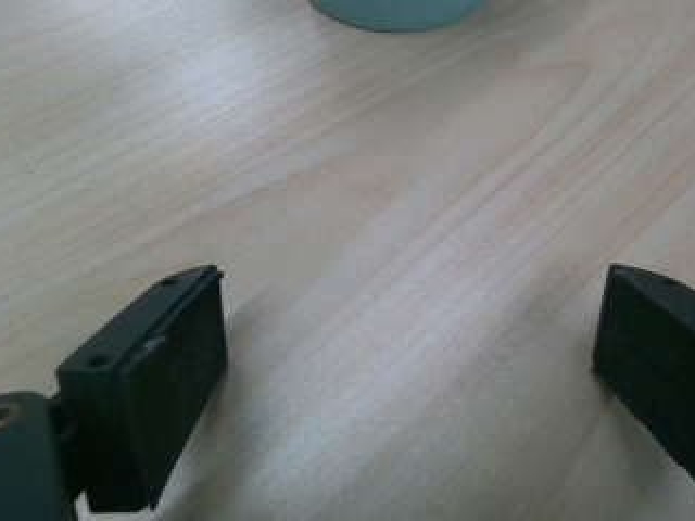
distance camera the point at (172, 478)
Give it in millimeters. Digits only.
96
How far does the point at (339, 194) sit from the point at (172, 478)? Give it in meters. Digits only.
0.077
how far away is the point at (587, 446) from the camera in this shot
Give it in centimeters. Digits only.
9.5
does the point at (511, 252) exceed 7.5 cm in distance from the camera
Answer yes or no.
Yes.
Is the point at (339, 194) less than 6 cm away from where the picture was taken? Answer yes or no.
No.
